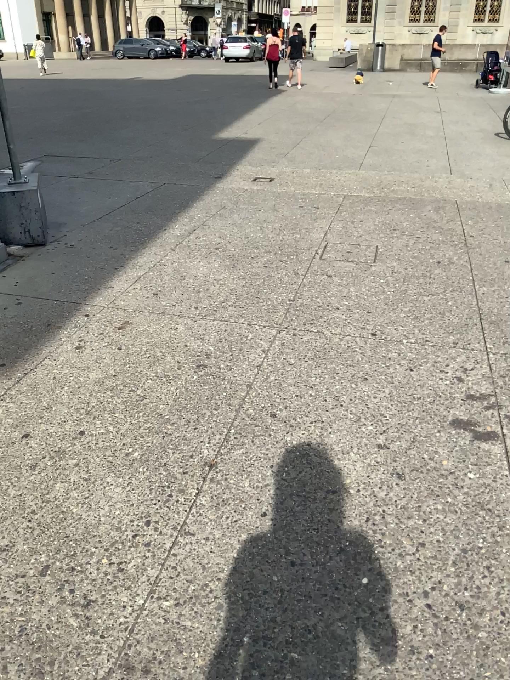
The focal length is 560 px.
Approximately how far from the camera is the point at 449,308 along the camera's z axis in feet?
11.3

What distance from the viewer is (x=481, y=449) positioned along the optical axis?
7.48 ft

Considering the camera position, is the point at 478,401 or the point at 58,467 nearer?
the point at 58,467

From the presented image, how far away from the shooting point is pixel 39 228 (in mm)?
4441

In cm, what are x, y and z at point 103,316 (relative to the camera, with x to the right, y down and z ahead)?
(-90, -10, 339)

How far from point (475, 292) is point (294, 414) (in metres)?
1.80

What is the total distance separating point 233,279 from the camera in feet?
12.7

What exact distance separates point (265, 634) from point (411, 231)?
3.76m

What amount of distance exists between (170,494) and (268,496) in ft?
1.19

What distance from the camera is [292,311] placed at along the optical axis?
3428 millimetres

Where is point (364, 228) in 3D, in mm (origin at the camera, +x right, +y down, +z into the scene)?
(932, -882, 4777)

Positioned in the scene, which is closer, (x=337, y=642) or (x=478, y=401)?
(x=337, y=642)

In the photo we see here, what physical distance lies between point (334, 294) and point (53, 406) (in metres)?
1.88

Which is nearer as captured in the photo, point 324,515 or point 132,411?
point 324,515

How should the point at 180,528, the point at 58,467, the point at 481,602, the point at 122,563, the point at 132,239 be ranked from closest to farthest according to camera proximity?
the point at 481,602 < the point at 122,563 < the point at 180,528 < the point at 58,467 < the point at 132,239

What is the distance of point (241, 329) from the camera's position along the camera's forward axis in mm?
3217

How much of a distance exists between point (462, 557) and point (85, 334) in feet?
7.34

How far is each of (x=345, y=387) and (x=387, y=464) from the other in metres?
0.55

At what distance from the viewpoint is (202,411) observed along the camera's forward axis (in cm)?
253

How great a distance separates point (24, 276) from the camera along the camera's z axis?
13.0ft

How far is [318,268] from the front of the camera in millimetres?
4043

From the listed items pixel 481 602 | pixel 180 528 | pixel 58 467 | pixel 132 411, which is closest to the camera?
pixel 481 602

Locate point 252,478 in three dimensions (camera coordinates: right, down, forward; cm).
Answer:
(-1, 56, 216)
